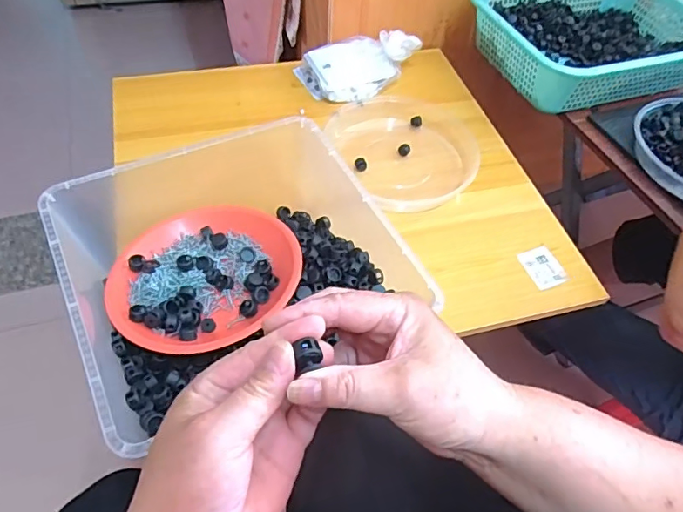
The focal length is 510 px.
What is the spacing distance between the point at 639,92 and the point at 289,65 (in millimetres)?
672

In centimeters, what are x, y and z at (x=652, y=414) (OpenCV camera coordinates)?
(46.5, 23.6, 74.8)

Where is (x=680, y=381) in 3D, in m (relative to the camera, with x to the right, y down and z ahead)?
(0.493, 0.183, 0.727)

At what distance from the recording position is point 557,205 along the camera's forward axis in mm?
1063

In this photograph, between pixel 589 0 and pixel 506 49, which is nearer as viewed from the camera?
pixel 506 49

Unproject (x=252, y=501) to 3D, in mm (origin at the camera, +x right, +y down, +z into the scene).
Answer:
(-45, 124, 259)

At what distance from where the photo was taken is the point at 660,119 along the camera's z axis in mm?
835

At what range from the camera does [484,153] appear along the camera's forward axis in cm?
84.2

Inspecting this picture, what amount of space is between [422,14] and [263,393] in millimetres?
1009

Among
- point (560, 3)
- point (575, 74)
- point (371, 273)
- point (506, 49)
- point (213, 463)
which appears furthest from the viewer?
point (560, 3)

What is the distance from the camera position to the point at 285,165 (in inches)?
27.28

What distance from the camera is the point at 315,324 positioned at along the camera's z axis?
27.3 cm

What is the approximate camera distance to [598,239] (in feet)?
3.807

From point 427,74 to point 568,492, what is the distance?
0.896 metres

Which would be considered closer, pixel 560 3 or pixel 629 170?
pixel 629 170

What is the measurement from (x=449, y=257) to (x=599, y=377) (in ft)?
1.132

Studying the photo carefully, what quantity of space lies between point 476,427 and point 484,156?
65.6 centimetres

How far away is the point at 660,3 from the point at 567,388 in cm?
86.0

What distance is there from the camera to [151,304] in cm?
52.3

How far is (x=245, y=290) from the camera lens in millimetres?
542

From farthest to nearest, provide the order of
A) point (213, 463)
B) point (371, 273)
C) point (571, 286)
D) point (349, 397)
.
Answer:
point (571, 286), point (371, 273), point (349, 397), point (213, 463)

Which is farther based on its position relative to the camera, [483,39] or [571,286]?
[483,39]

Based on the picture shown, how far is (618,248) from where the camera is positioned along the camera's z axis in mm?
1137
